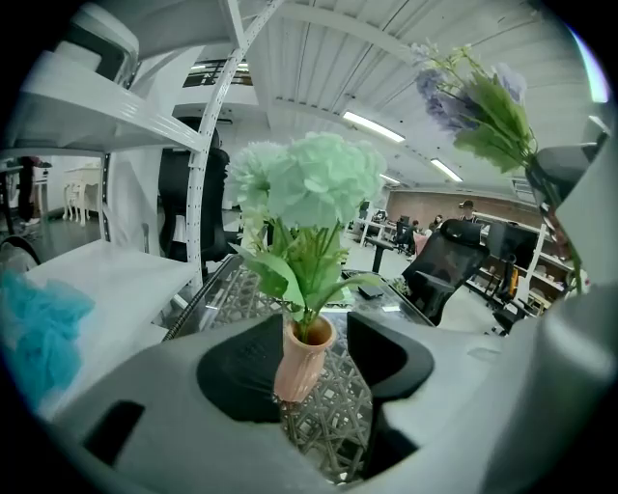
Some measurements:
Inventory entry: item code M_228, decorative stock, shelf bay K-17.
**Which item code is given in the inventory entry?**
The item code given is M_228.

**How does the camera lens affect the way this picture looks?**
The wide fisheye lens bends straight lines into curves and leaves the corners of the picture dark.

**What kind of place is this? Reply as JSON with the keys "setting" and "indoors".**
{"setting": "open office or workshop", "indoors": true}

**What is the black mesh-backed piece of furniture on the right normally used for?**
It is an office chair, normally used for sitting at a desk.

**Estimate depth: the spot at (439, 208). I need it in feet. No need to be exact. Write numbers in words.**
eleven feet

